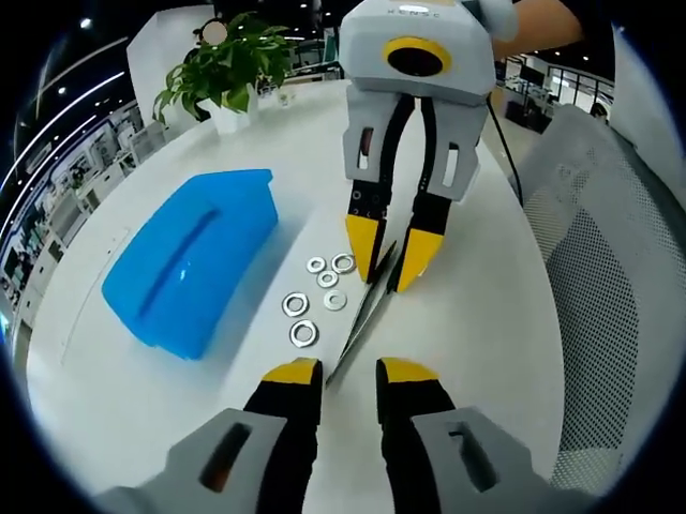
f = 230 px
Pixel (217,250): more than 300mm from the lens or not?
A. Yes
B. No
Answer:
B
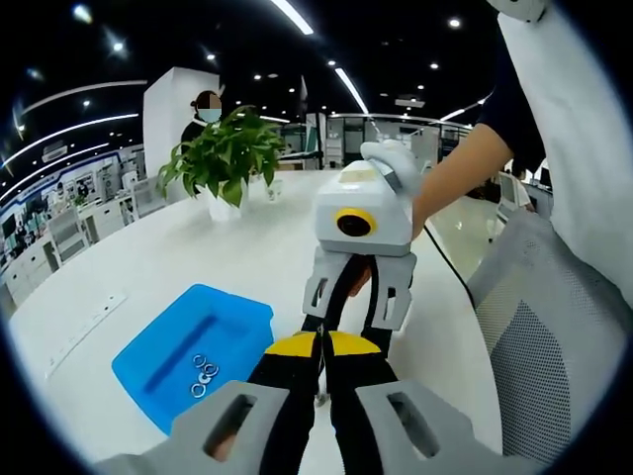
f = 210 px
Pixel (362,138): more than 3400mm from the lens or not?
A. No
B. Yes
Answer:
B
